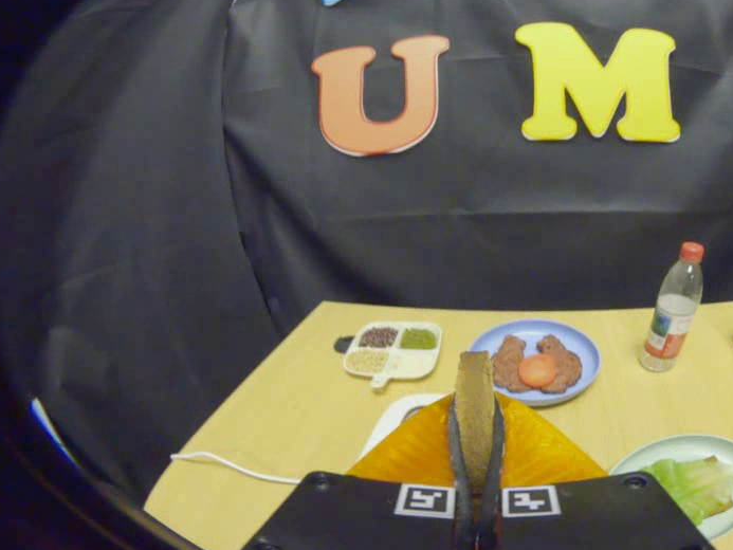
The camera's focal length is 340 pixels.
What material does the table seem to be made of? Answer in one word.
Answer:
Wood
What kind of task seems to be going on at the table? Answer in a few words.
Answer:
Preparing or arranging food
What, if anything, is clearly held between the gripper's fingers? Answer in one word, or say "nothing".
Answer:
Nothing
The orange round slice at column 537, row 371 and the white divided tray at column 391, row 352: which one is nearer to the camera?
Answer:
The orange round slice.
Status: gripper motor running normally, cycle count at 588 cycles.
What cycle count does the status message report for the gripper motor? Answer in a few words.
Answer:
588 cycles
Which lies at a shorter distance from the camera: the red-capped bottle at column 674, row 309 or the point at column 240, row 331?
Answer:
The red-capped bottle at column 674, row 309.
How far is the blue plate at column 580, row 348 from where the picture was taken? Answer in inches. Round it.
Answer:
18 inches.
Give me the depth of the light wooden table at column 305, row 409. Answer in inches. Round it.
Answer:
19 inches.
